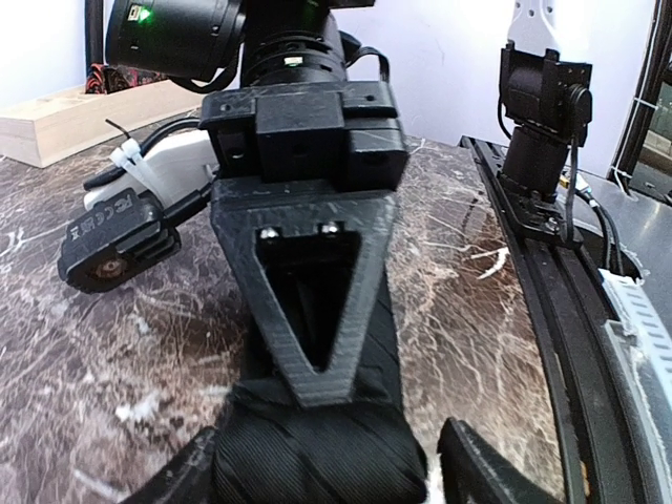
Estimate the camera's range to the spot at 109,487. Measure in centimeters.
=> 9 centimeters
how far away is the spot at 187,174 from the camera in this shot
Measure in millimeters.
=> 137 millimeters
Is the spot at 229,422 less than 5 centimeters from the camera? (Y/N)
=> N
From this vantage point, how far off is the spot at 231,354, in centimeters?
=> 15 centimeters
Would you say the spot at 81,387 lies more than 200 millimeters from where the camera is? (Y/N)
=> N
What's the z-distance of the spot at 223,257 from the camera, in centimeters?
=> 20 centimeters
